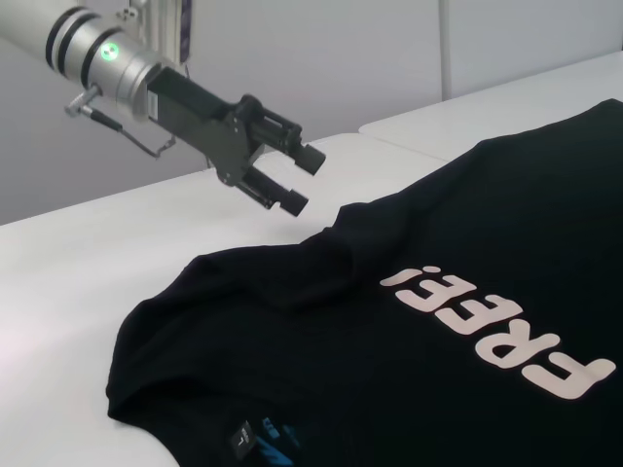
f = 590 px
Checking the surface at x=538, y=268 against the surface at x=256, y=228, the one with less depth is the surface at x=538, y=268.
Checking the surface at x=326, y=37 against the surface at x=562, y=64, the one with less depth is the surface at x=326, y=37.
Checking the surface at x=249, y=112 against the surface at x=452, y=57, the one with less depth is the surface at x=249, y=112.
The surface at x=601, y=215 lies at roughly 0.51 meters from the camera.
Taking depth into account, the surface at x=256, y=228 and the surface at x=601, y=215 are 0.32 meters apart.
